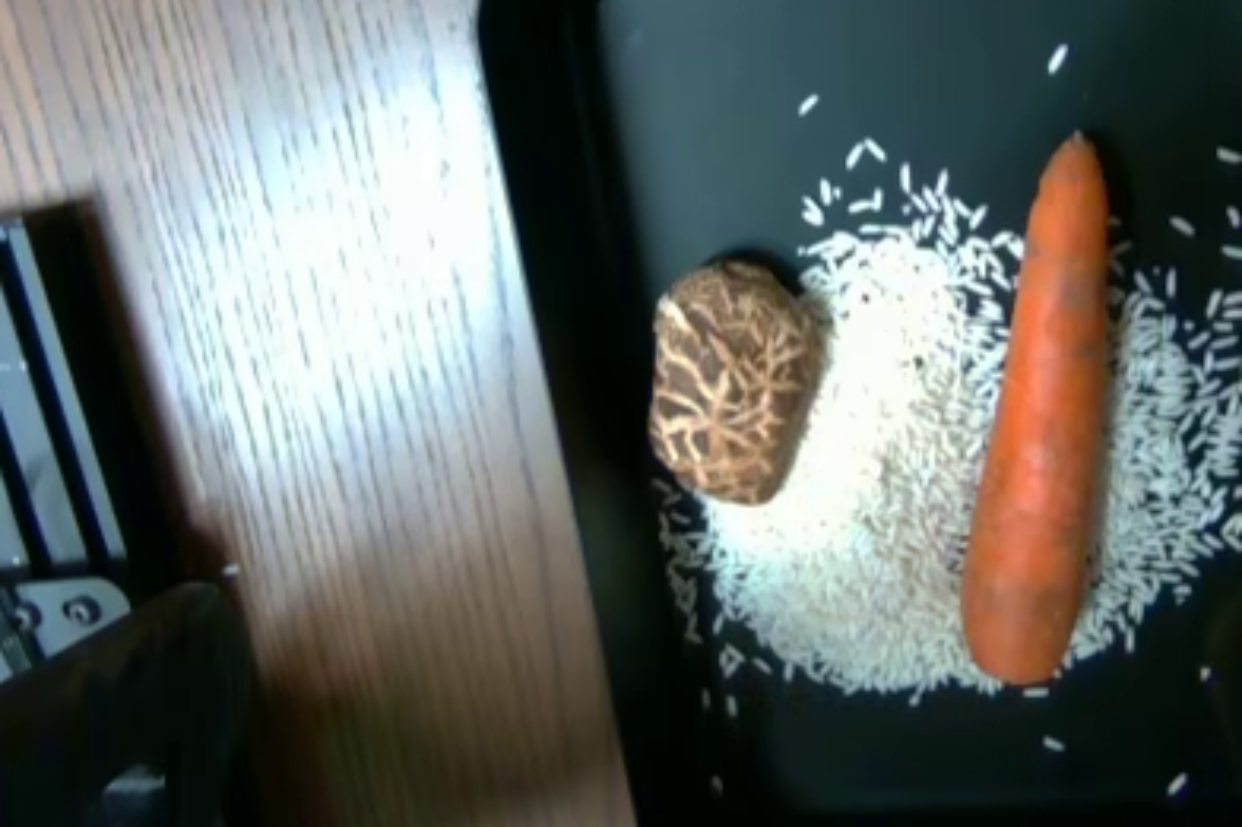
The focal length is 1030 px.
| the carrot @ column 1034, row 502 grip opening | 1.0 inches |
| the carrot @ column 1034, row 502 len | 5.4 inches |
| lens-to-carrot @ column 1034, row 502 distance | 9.9 inches |
